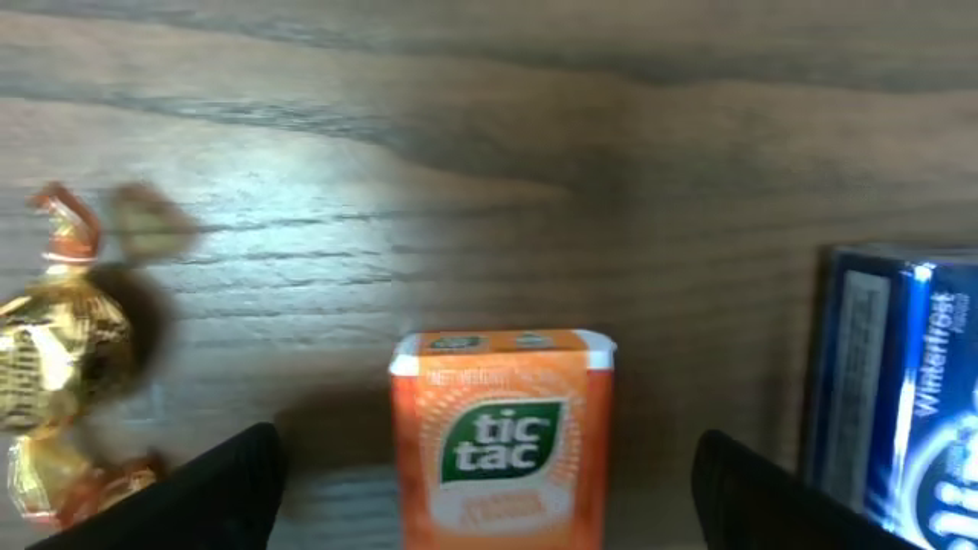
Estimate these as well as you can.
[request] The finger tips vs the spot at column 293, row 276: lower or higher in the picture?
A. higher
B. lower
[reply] B. lower
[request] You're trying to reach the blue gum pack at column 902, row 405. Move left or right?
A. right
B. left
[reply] A. right
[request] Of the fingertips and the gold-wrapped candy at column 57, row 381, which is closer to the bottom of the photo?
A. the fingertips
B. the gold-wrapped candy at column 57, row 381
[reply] A. the fingertips
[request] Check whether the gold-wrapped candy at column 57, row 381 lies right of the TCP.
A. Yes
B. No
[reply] B. No
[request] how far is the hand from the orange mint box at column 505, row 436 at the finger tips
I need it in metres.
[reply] 0.015 metres
